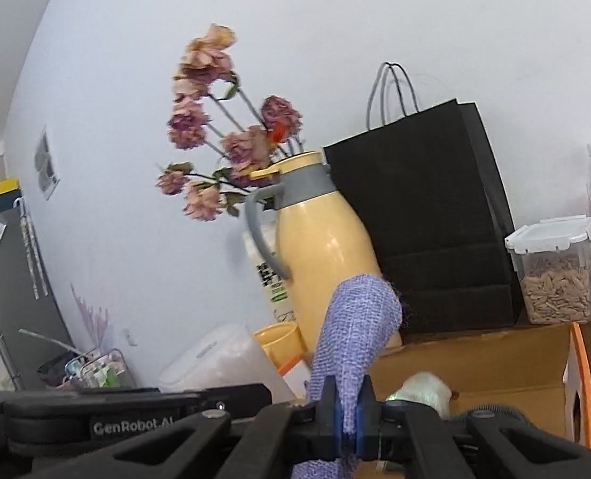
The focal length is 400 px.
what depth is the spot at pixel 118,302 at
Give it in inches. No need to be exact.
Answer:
~63 in
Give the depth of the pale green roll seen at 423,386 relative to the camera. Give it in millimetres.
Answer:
~322 mm
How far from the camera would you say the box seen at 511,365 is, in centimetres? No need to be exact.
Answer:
~34 cm
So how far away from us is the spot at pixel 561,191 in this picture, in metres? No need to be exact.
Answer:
~0.50 m
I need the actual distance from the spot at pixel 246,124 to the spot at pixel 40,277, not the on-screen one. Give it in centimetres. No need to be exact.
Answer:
~232 cm
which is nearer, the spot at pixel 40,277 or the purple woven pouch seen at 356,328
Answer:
the purple woven pouch seen at 356,328
